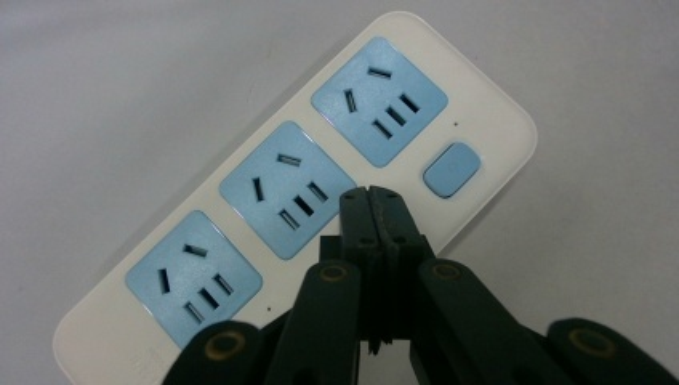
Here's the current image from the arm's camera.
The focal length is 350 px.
What's the distance from my viewpoint to the blue switch button seen at 452,170, in centimeters? Roughly is fine.
Answer:
About 11 centimetres.
What distance is there between the blue switch button seen at 452,170 and point 66,201, in centimeters? Roughly is fine.
Answer:
About 16 centimetres.
Say the depth of point 359,186. (Unit: centimeters) Roughly is fine.
Answer:
About 11 centimetres.
